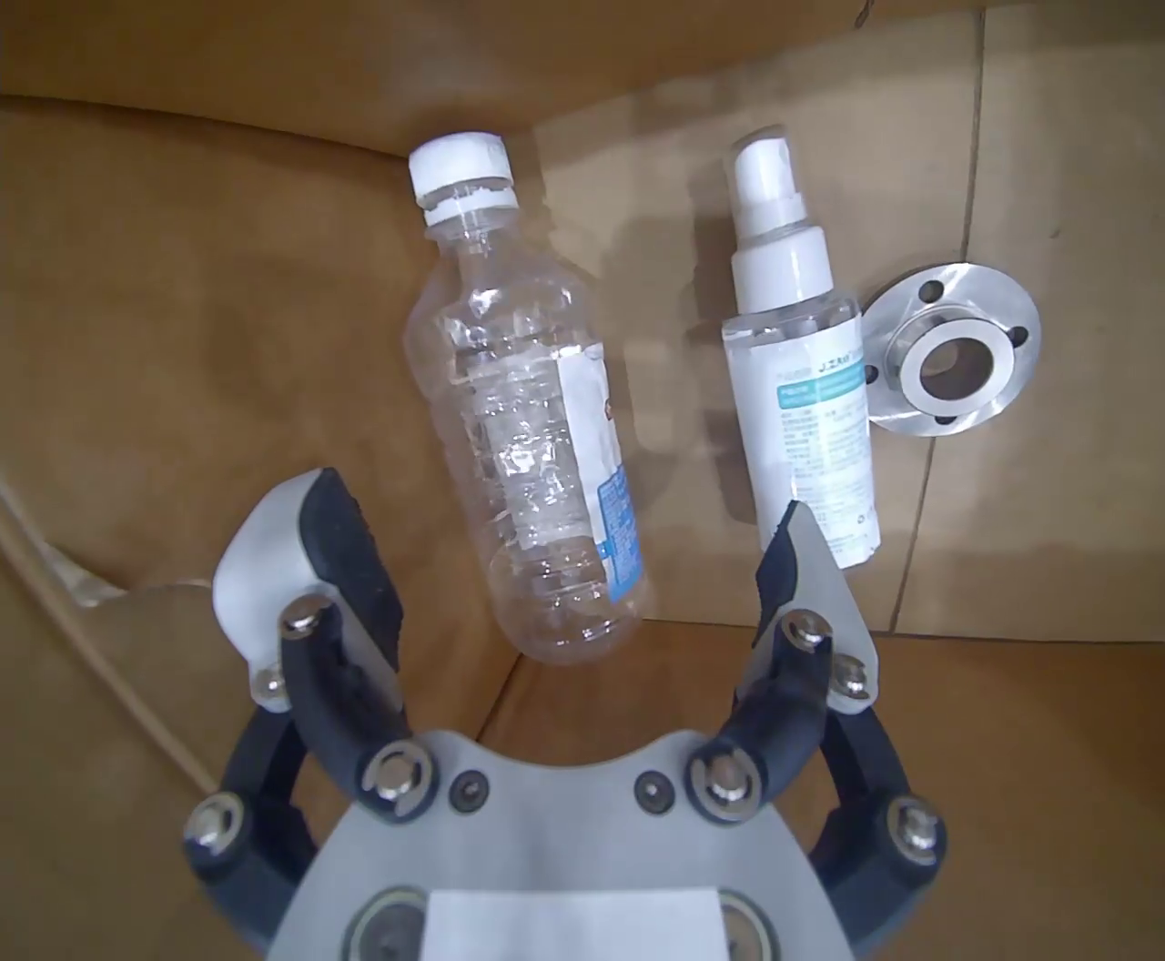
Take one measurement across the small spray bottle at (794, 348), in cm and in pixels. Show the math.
True size ~ 4.2 cm
Endpoints: (727, 355), (861, 343)
Size in the image = sqrt((861 - 727)**2 + (355 - 343)**2) = 135 px
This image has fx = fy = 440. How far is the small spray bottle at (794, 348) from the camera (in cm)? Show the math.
Distance from the camera = focal length * true size / size in the image = 440 * 4.2 / 135 = 13.7 cm
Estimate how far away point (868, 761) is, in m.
0.07
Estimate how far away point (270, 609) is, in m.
0.08
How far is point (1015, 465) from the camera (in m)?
0.18
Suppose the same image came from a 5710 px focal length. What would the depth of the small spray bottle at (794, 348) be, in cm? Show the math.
Distance from the camera = focal length * true size / size in the image = 5710 * 4.2 / 135 = 177.6 cm
